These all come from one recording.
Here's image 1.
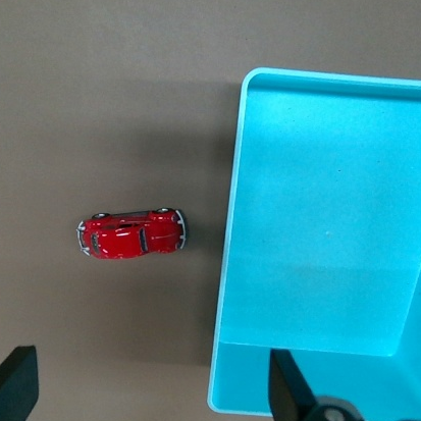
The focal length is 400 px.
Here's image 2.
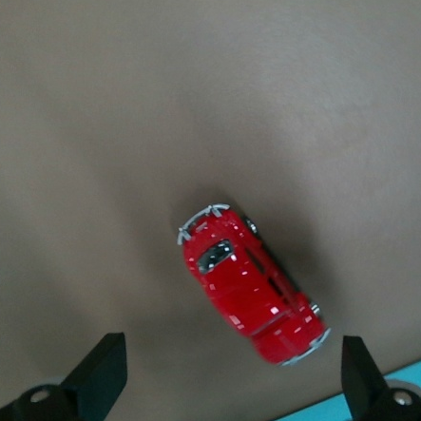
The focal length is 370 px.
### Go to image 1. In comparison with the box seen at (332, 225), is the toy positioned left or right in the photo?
left

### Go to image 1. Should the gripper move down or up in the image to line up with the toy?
up

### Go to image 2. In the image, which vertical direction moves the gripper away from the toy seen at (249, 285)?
down

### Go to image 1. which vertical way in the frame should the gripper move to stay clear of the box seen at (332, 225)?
down

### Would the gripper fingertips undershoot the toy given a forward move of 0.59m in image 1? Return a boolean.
false

